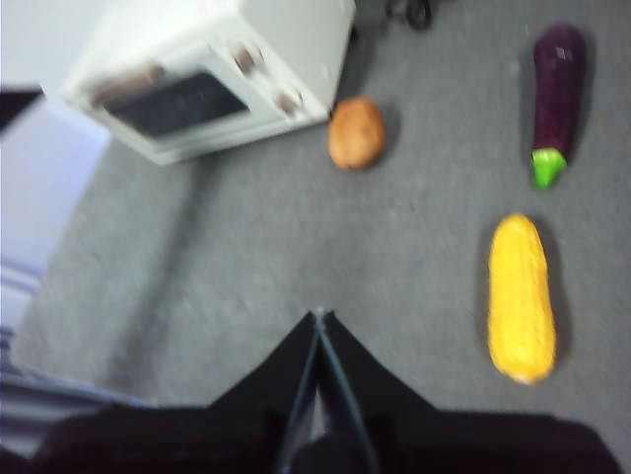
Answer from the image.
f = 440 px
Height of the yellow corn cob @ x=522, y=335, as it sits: 4.1 centimeters.
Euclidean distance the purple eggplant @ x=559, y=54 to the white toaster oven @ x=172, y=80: 42.5 centimeters.
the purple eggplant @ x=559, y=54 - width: 3.7 centimeters.
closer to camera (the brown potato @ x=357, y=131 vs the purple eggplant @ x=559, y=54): The purple eggplant.
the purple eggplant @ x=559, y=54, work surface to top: 4.2 centimeters.
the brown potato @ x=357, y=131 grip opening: 6.2 centimeters.
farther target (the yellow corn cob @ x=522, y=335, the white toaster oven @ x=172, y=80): The white toaster oven.
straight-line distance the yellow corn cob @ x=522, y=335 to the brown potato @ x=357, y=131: 26.7 centimeters.
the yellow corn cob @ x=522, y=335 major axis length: 13.3 centimeters.
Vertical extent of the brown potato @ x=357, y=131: 5.4 centimeters.
